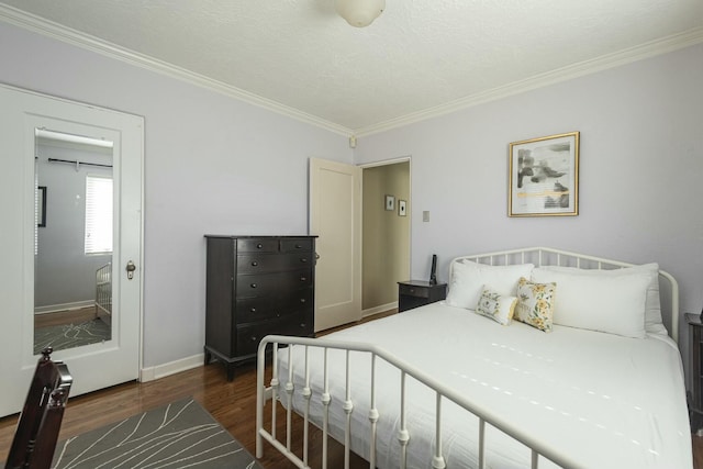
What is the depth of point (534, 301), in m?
2.248
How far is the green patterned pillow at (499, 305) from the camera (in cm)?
237.3
